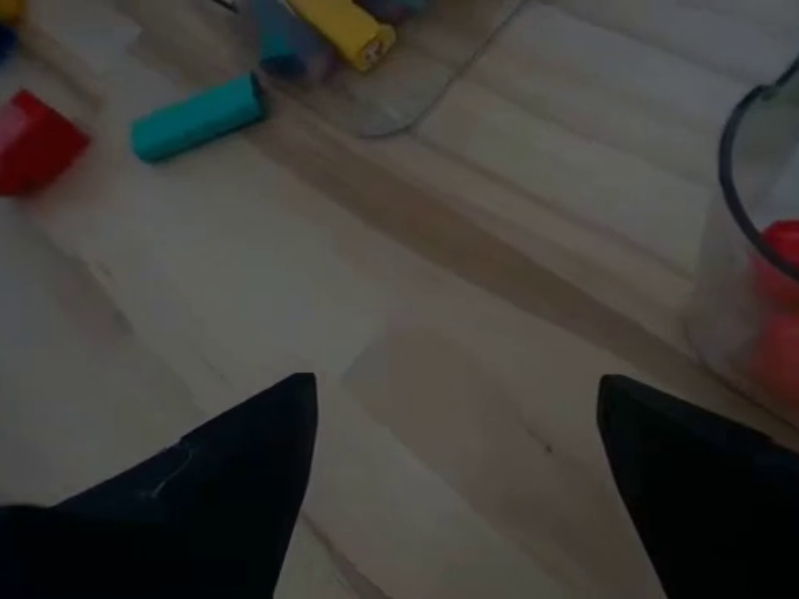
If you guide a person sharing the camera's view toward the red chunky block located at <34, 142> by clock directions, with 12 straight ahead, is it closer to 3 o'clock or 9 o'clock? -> 9 o'clock
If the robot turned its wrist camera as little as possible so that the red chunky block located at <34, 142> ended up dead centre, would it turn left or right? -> left
